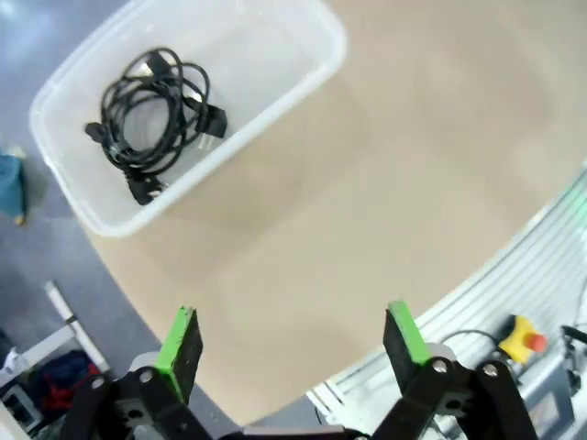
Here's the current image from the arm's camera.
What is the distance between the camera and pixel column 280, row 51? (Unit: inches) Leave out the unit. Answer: 15.4
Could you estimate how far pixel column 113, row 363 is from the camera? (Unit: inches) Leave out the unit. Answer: 52.3
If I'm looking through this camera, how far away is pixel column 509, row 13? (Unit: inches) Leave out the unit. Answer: 15.9
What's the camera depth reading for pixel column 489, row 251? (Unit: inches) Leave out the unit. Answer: 17.3
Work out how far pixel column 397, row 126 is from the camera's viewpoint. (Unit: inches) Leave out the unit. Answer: 16.4
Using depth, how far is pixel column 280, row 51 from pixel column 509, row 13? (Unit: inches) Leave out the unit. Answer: 16.7
